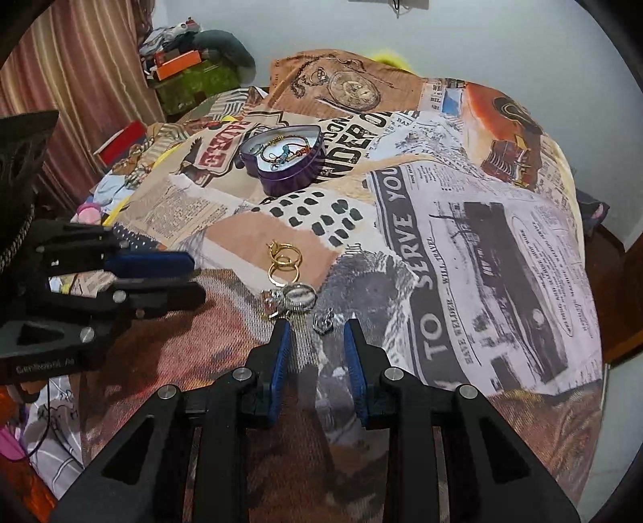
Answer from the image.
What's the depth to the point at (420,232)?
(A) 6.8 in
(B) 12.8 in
(A)

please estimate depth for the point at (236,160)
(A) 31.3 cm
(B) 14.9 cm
(A)

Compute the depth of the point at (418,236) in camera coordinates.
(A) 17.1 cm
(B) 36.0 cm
(A)

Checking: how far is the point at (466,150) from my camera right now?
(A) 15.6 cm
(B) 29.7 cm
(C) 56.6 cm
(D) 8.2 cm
(B)

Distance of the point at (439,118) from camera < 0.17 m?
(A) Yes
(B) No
(B)

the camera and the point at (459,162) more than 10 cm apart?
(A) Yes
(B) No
(A)

